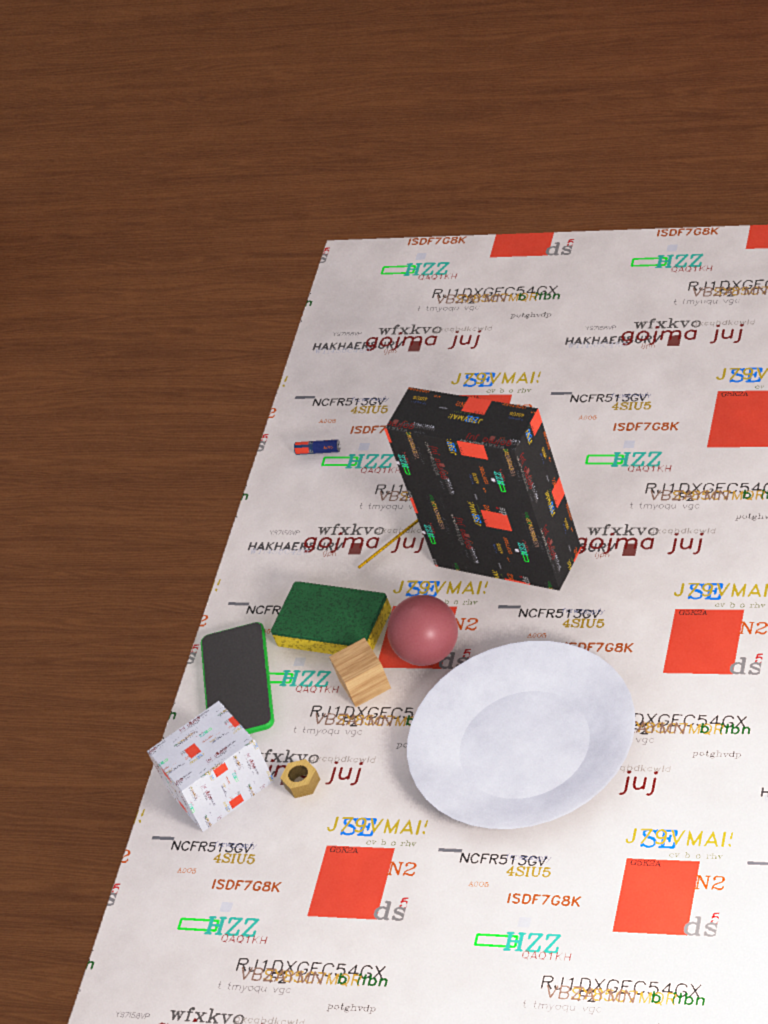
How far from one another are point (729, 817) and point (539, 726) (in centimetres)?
22.4

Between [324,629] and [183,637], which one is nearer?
[324,629]

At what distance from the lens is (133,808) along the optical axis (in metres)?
3.645

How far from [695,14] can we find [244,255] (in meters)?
0.835

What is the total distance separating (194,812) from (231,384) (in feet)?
5.010

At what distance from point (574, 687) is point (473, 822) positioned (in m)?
0.187

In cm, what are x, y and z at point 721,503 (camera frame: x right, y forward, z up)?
(34.8, 283.7, 0.9)

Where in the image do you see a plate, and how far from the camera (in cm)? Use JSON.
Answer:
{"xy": [521, 734], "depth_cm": 269.8}

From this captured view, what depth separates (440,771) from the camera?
8.803 ft

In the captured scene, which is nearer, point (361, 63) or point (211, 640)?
point (211, 640)

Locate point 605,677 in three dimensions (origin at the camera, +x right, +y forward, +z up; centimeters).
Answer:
(21.7, 269.9, -16.2)

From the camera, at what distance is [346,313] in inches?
125.13

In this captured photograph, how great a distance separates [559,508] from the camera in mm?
2779

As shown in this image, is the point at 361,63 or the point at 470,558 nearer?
the point at 470,558

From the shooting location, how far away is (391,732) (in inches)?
108.15

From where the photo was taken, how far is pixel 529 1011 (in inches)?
98.02

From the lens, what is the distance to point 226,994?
2587mm

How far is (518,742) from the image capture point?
2.692 m
